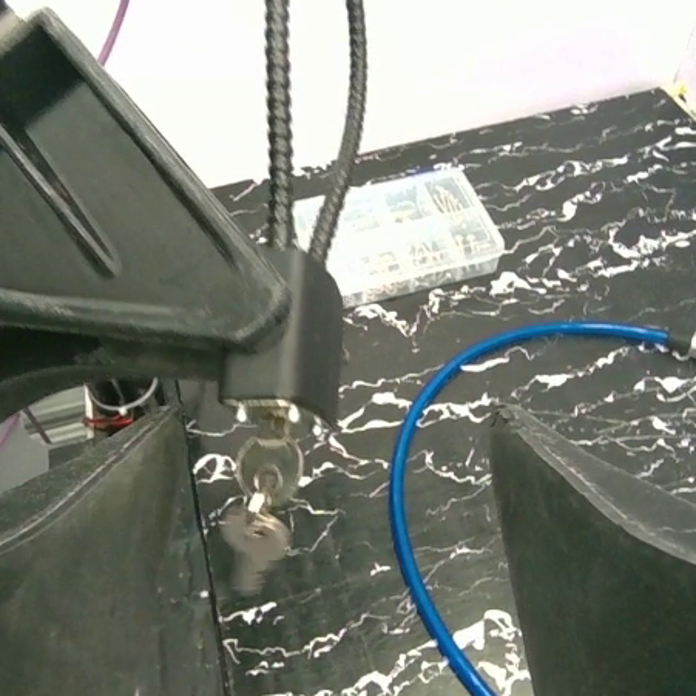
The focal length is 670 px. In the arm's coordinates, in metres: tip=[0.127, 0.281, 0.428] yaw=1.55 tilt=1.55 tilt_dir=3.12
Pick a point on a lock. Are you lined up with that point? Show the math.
Lock: at (298, 341)
Where the gripper would land if it went straight down: (335, 418)
Gap right in the picture: about -0.005 m
Gap up in the picture: about 0.000 m
Picture right, in the arm's axes = (cos(yaw), sin(yaw)) = (cos(1.55), sin(1.55)) = (0.021, 1.000)
Picture up, in the arm's axes = (-sin(yaw), cos(yaw)) = (-1.000, 0.021)
Move = gap right * picture right + gap up * picture up = -0.005 * (0.021, 1.000) + 0.000 * (-1.000, 0.021) = (0.000, -0.005) m
Goal = tip + move = (0.127, 0.281) + (0.000, -0.005) = (0.127, 0.276) m
Distance to move = sqrt(0.000^2 + (-0.005)^2) = 0.005 m
Lined up (within 0.02 m)? 0.005 < 0.02, so yes
